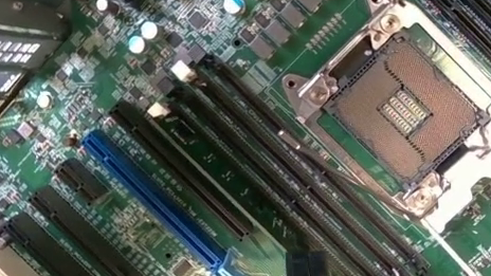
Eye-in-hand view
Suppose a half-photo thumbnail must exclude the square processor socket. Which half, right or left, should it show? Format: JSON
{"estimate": "left"}
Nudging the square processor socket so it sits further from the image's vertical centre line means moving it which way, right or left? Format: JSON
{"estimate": "right"}
